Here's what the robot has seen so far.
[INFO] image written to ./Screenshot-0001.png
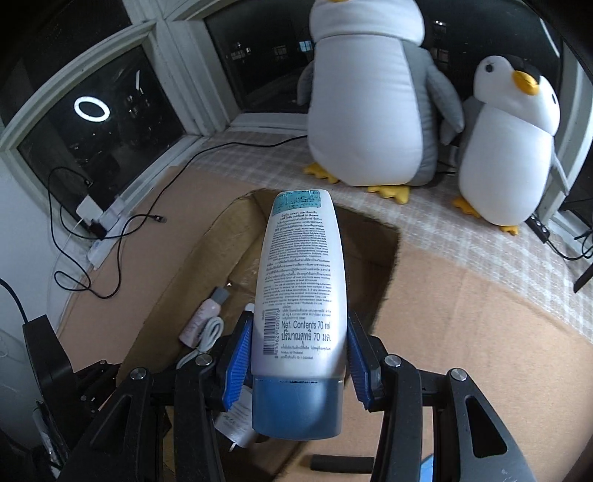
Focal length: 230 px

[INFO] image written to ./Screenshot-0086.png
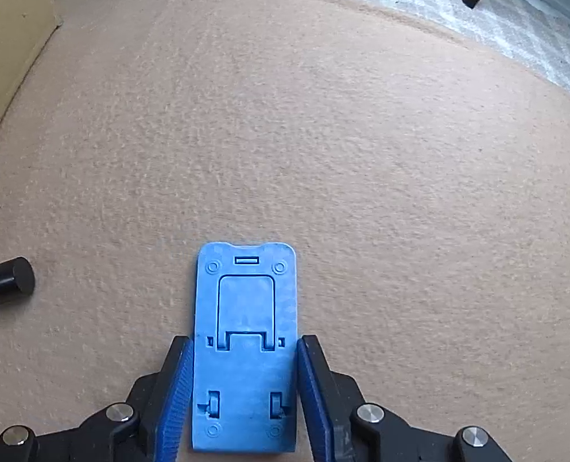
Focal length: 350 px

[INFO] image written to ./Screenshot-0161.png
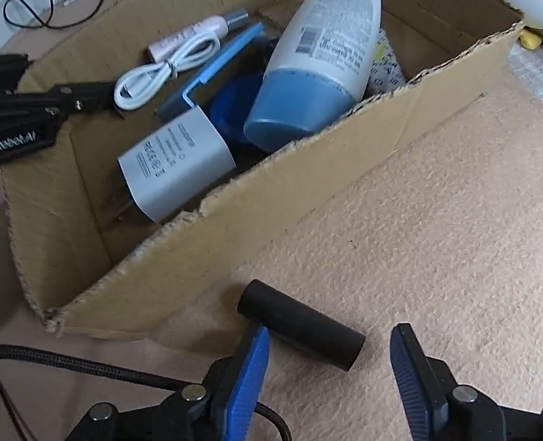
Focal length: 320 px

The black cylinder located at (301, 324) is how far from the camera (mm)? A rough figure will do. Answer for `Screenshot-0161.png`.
120 mm
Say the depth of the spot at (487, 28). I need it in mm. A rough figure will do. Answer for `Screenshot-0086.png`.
210 mm
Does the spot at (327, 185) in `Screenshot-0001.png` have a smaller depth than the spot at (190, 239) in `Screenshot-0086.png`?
nope
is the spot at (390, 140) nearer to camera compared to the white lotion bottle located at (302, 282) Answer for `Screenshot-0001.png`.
nope
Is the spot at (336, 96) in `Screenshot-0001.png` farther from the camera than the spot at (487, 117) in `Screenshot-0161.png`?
yep
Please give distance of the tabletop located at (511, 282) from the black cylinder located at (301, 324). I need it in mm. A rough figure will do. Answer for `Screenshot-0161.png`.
105 mm
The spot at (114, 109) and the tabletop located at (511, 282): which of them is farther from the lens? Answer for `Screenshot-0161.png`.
the spot at (114, 109)
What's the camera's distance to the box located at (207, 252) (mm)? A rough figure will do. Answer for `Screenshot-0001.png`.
218 mm
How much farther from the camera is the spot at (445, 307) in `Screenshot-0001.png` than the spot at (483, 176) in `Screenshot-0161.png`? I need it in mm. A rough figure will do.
38 mm
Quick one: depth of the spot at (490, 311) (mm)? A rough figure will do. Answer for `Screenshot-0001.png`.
166 mm
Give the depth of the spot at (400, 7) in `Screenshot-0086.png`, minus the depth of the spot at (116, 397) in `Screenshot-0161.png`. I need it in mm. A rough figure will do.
71 mm
